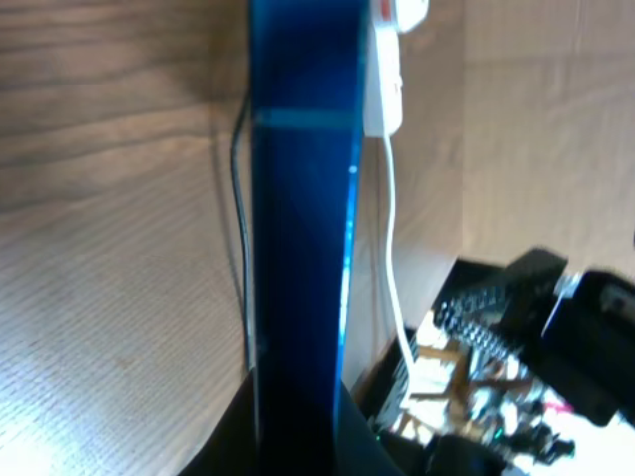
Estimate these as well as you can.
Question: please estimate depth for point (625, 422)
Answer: ~0.207 metres.

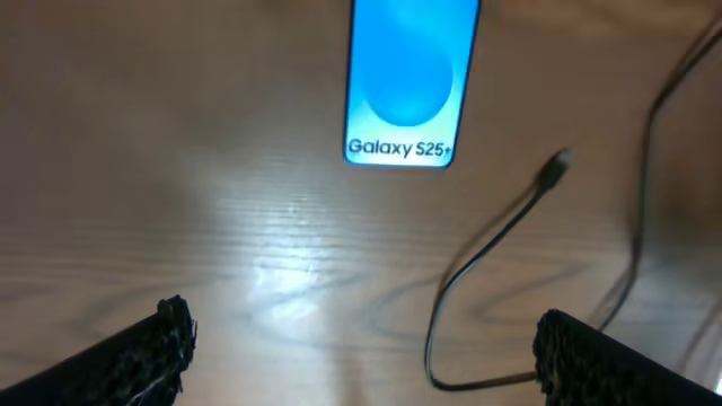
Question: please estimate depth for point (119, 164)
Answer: ~0.220 metres.

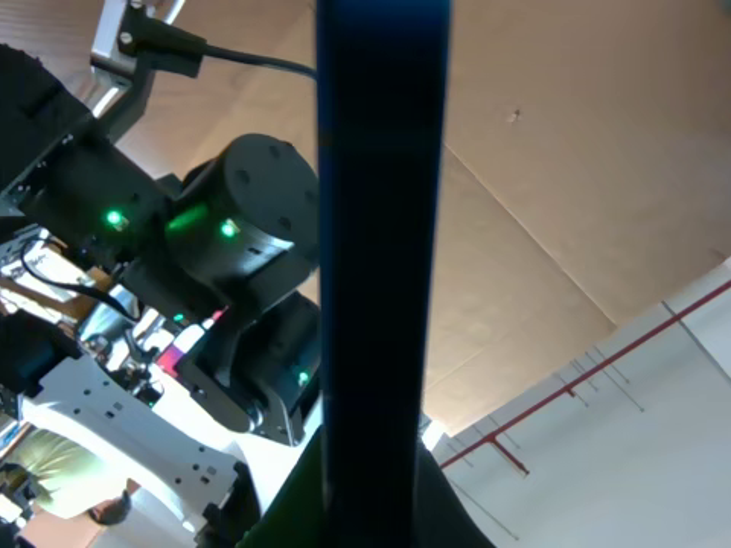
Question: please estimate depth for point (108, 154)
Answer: ~0.254 metres.

